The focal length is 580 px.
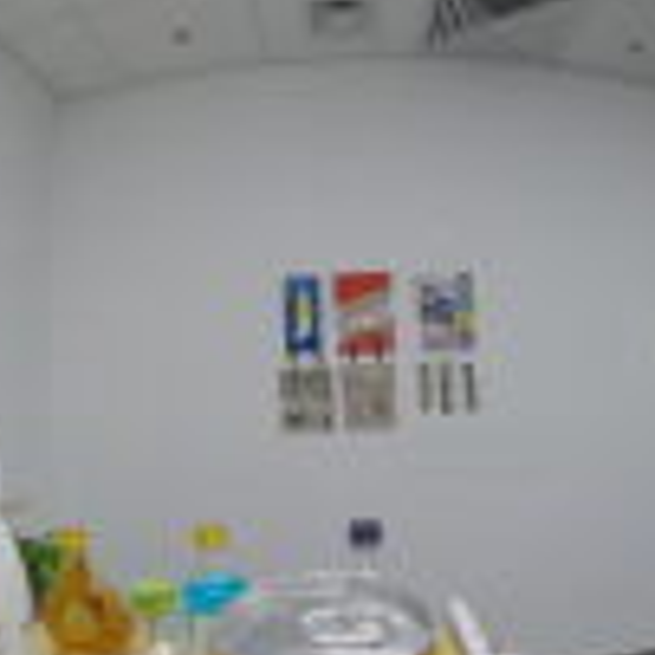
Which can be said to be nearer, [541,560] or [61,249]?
[541,560]

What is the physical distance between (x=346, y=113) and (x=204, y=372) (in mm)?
1137

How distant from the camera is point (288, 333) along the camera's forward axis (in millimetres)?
2022

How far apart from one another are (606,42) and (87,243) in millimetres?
2213

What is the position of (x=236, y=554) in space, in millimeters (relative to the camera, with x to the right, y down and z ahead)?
(-333, 823, 1934)

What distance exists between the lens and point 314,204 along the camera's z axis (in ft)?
6.810

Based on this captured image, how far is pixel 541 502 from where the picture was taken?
6.310 ft

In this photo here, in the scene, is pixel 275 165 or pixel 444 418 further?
pixel 275 165

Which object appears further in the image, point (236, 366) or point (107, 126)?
point (107, 126)

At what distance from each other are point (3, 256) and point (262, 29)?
1.235 metres

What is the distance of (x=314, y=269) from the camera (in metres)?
2.047

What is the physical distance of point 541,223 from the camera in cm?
204.4

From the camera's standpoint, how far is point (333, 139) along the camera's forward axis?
2105 millimetres

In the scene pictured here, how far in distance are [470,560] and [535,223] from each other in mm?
1289

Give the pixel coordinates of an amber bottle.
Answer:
(81,612)

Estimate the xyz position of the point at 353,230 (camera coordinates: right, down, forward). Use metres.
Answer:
(0.095, -0.360, 2.060)

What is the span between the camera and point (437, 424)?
77.45 inches

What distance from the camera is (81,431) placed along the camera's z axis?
2002 mm
